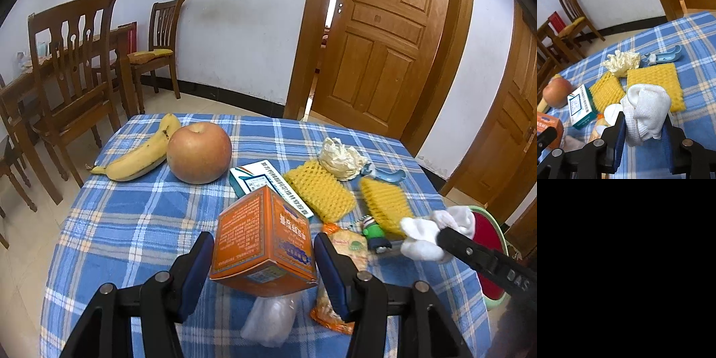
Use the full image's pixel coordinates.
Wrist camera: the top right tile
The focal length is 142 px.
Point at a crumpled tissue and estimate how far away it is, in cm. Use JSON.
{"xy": [622, 62], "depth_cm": 24.9}
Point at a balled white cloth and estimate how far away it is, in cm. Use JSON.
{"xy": [645, 101], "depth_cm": 10.5}
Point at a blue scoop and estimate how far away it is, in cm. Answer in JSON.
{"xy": [665, 57], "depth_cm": 24.9}
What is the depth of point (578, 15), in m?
1.57
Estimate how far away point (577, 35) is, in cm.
200.8
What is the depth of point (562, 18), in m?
1.85
